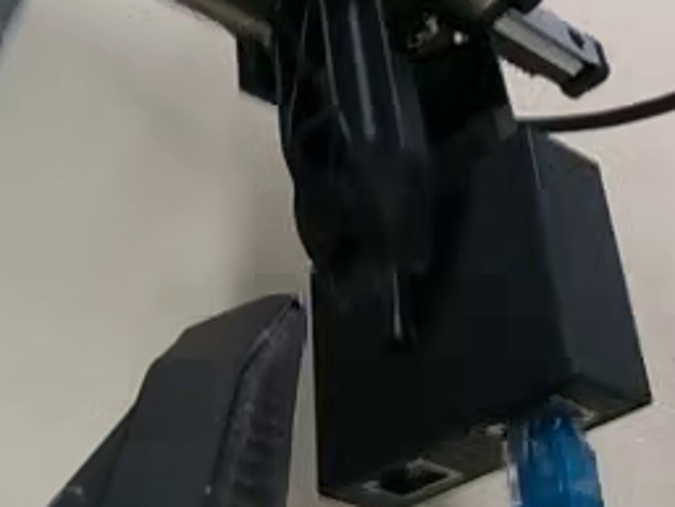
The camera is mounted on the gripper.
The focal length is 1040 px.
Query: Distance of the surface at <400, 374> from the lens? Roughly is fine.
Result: 17 centimeters
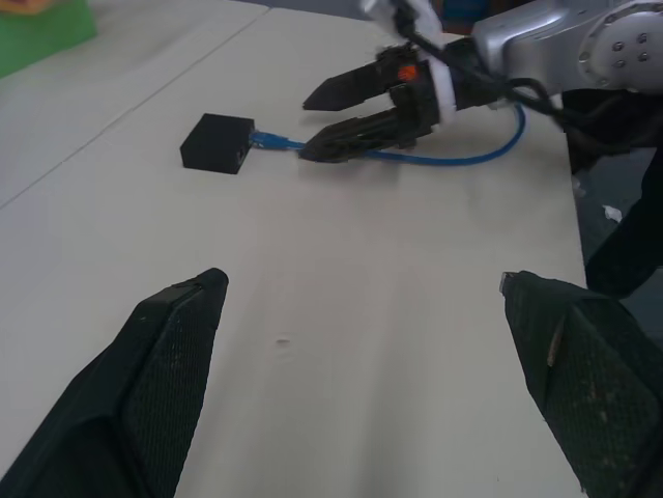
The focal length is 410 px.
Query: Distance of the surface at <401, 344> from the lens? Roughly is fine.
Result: 22 centimeters
